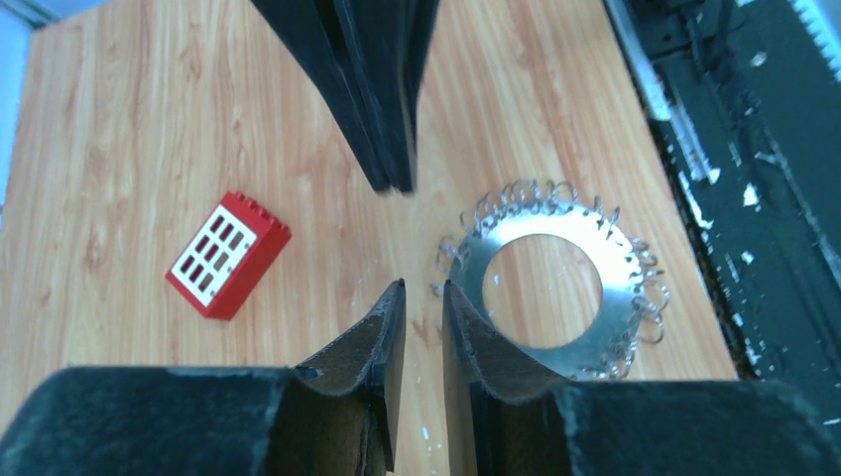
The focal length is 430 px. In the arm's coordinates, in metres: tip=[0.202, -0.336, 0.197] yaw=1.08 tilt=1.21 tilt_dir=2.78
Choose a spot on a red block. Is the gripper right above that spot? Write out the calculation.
Red block: pixel (220, 267)
Spot straight below the gripper: (504, 335)
Gap right in the image: about -0.231 m
Gap up in the image: about 0.057 m
Image right, in the arm's axes = (cos(yaw), sin(yaw)) = (cos(1.08), sin(1.08)) = (0.471, 0.882)
Image up, in the arm's axes = (-sin(yaw), cos(yaw)) = (-0.882, 0.471)
Move = gap right * image right + gap up * image up = -0.231 * (0.471, 0.882) + 0.057 * (-0.882, 0.471) = (-0.159, -0.177) m
Goal = tip + move = (0.202, -0.336) + (-0.159, -0.177) = (0.043, -0.513) m
Length of the move = sqrt((-0.159)^2 + (-0.177)^2) = 0.238 m
Lined up (within 0.02 m)? 0.238 >= 0.02, so no
